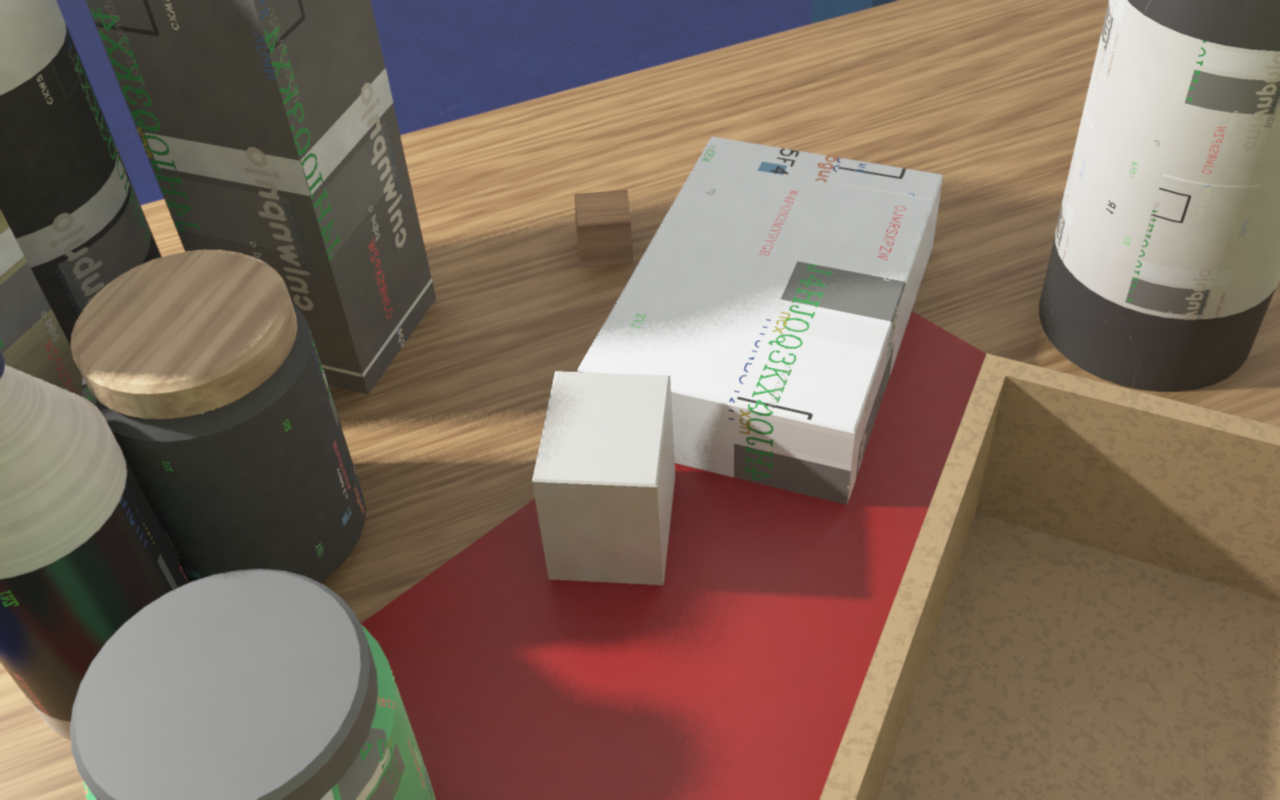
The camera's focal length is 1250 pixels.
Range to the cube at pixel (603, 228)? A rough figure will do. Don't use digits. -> five hundred seventy-one millimetres
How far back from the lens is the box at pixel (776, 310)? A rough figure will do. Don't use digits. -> four hundred ninety-six millimetres
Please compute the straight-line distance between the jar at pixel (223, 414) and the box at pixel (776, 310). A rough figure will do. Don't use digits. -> two hundred fifteen millimetres
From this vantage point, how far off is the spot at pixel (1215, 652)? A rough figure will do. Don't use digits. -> four hundred twenty-two millimetres
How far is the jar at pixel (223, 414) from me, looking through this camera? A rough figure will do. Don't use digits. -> three hundred ninety-two millimetres
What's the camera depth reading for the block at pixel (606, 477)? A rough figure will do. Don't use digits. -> four hundred twenty millimetres
